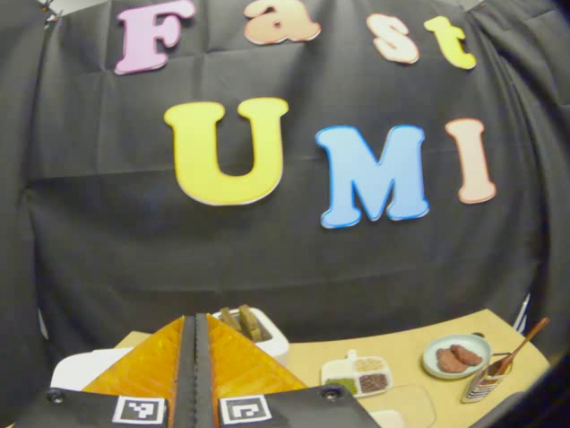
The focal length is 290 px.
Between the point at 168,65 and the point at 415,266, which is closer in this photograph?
the point at 168,65

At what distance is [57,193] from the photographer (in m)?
0.701

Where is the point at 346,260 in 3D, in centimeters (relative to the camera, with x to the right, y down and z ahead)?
(19.7, 16.3, 87.5)

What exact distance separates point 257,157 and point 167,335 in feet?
2.414

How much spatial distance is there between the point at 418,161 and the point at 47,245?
1.281 metres

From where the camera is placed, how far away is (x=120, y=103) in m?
0.738

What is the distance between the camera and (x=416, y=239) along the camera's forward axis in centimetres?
89.6

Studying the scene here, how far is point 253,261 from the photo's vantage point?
83.9 cm

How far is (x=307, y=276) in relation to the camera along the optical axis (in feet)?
2.835

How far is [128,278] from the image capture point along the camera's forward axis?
2.542 feet

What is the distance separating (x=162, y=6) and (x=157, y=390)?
1206mm

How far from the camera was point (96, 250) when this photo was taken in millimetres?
745

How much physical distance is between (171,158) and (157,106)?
0.202m

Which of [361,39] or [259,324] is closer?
[259,324]

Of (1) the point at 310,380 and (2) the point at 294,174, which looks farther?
(2) the point at 294,174

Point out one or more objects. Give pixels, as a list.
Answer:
- chopstick holder (483,386)
- white rice cooker (84,368)
- wooden spoon (539,327)

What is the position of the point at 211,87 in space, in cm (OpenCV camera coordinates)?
(-20.5, -44.4, 78.4)

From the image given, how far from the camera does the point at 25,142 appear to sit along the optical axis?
2.097 ft
